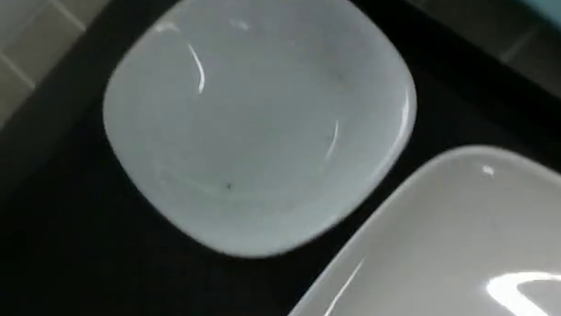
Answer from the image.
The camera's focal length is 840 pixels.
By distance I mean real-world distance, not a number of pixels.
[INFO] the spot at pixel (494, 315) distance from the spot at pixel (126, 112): 18.7 cm.
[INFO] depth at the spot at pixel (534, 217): 36.7 cm.
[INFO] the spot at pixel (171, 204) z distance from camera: 37.3 cm.
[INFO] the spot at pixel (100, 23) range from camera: 39.8 cm.
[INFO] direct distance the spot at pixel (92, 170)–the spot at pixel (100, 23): 6.9 cm.
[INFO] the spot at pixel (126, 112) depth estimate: 38.4 cm.
